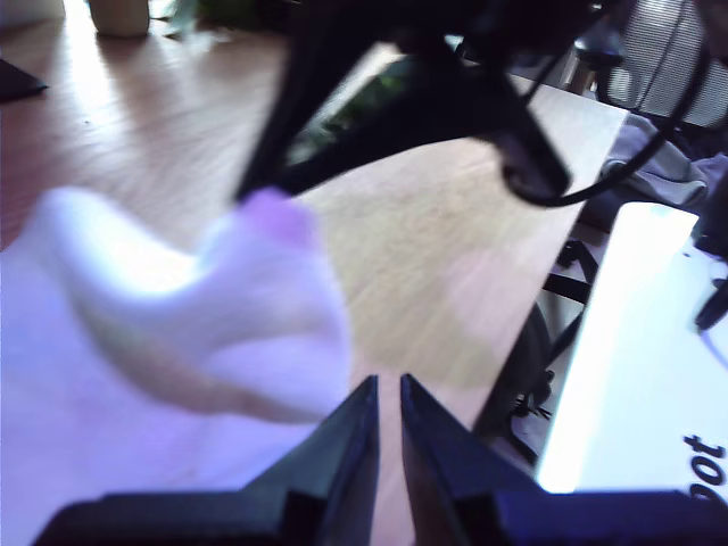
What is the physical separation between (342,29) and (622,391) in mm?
228

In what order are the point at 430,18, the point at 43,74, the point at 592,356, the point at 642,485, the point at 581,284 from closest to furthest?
the point at 430,18, the point at 642,485, the point at 592,356, the point at 43,74, the point at 581,284

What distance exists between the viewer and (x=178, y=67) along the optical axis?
0.53 m

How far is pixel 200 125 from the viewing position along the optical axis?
17.20 inches

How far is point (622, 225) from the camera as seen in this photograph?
40.8cm

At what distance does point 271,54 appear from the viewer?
59.6cm

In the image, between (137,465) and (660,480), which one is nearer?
(137,465)

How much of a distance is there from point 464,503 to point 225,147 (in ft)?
1.29

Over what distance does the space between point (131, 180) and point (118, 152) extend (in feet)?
0.13

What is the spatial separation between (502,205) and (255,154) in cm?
29.5

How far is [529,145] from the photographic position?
0.18 metres

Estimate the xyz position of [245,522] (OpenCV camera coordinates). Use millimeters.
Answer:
(-13, 26, 54)

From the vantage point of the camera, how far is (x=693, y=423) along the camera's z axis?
257 millimetres

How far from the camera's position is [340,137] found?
0.15 m

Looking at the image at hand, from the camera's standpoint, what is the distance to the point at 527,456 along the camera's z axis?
3.606 feet

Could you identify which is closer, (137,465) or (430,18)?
(430,18)

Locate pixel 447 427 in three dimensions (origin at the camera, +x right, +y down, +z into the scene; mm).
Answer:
(15, 29, 101)

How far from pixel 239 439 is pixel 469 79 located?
0.541 feet

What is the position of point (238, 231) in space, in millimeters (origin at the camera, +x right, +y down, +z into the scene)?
(-42, -15, 164)

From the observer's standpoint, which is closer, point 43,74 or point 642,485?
point 642,485

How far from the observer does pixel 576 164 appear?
0.49m

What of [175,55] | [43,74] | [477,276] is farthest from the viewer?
[175,55]

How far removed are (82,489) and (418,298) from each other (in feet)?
0.64
